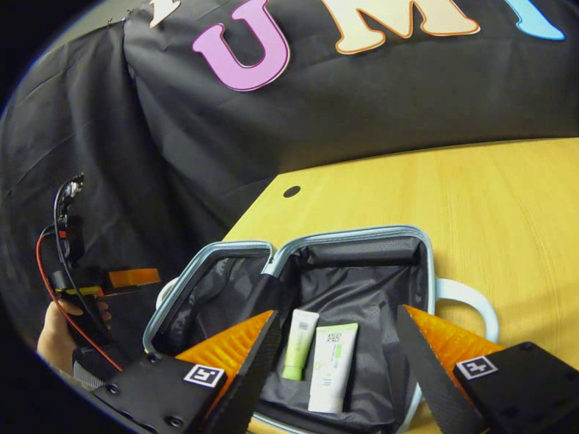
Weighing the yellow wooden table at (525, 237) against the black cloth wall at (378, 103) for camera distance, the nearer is the yellow wooden table.
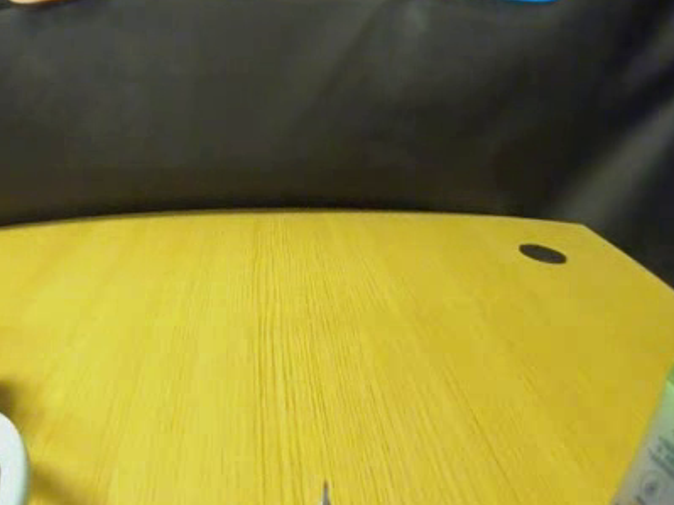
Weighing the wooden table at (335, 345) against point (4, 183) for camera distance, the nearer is the wooden table at (335, 345).
